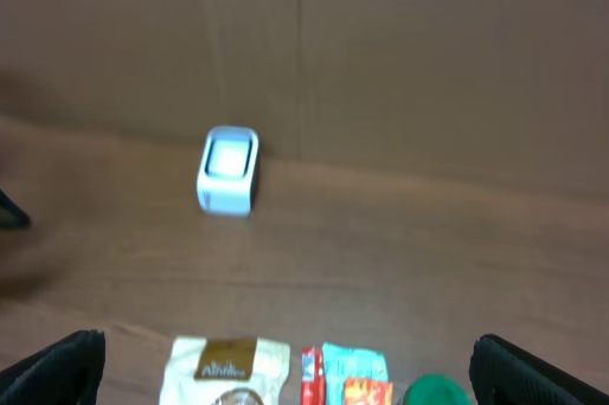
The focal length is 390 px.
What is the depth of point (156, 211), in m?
0.665
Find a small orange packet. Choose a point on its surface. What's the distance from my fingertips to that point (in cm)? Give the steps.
Where the fingertips would meet: pixel (288, 352), depth ≈ 9.5 cm
Small orange packet: pixel (367, 398), depth ≈ 41.9 cm
Ahead = object depth - fingertip depth = 41.9 - 9.5 = 32.4 cm
Right of the fingertips ≈ 8.6 cm
Down from the fingertips ≈ 17.0 cm
Distance = √(ahead² + right² + down²) = √(32.4² + 8.6² + 17.0²) = 37.6 cm
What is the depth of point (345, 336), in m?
0.509
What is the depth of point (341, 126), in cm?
66.2
